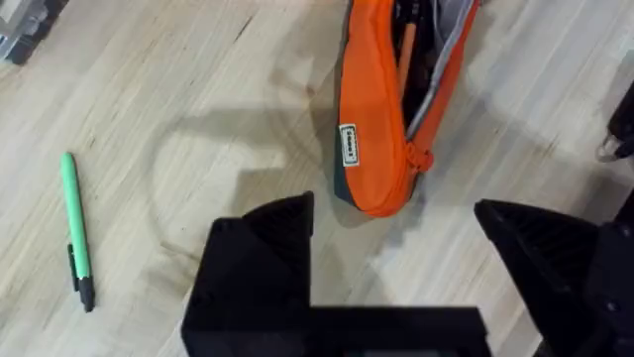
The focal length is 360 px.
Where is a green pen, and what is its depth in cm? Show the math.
Location: (77, 247)
Endpoints: (63, 154), (87, 312)
Apparent size = sqrt((87 - 63)^2 + (312 - 154)^2) = 160 px
Real size ≈ 14.4 cm
Depth = focal length * real size / apparent size = 360 * 14.4 / 160 = 32.4 cm
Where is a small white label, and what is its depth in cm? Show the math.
Location: (349, 128)
Endpoints: (347, 124), (351, 165)
Apparent size = sqrt((351 - 347)^2 + (165 - 124)^2) = 41 px
Real size ≈ 3.7 cm
Depth = focal length * real size / apparent size = 360 * 3.7 / 41 = 32.5 cm
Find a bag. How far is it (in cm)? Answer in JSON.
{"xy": [388, 125], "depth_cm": 28.2}
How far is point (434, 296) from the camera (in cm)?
38.4
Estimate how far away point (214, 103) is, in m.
0.344
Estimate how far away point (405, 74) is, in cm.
32.8
